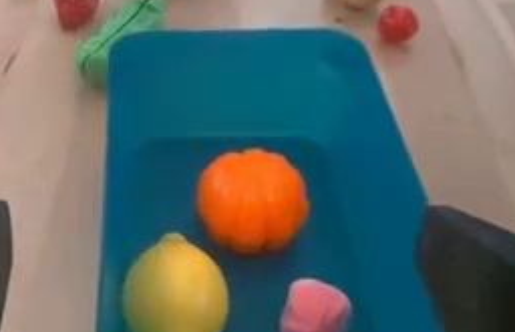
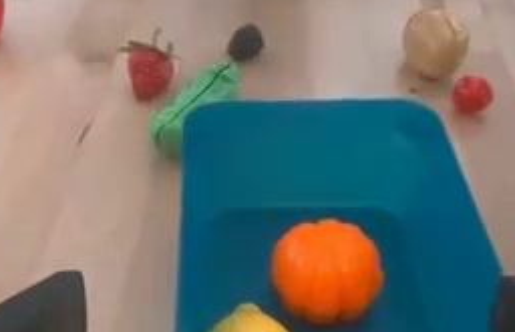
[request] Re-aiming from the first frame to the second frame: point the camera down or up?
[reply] Up
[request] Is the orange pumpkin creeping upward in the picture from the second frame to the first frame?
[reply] Yes
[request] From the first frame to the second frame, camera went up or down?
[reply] Up
